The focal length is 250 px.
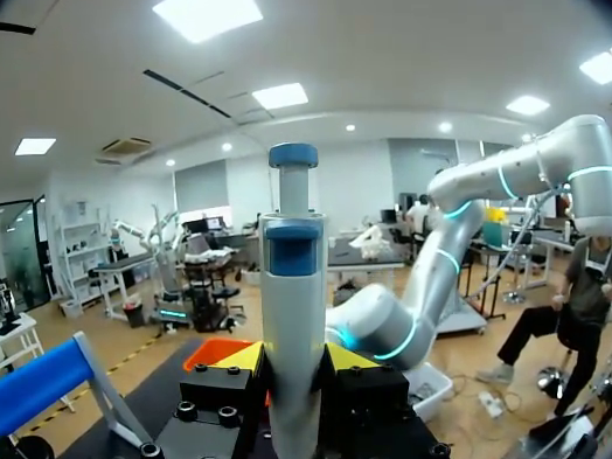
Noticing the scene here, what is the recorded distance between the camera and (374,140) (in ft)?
16.538

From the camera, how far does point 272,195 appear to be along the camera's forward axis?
5.427 m

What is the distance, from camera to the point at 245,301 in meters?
3.129

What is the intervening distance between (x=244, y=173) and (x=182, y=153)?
1580mm

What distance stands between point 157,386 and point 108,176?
16.964ft

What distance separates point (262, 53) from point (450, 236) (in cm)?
223.9

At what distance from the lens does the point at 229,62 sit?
1.867 metres

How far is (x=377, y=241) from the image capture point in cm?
223.9

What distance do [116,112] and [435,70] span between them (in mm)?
3654

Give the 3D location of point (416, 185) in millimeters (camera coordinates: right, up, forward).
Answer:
(2429, 1011, 5046)

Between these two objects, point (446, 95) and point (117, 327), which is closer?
point (117, 327)

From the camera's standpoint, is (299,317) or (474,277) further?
(474,277)

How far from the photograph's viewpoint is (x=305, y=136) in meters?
4.534

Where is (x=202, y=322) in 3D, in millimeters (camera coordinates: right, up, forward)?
(-1098, -984, 2345)

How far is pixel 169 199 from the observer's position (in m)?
5.769

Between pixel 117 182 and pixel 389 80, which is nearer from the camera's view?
pixel 389 80

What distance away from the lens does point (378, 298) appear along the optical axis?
363 mm

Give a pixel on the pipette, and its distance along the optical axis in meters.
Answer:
(292, 333), 0.080 meters
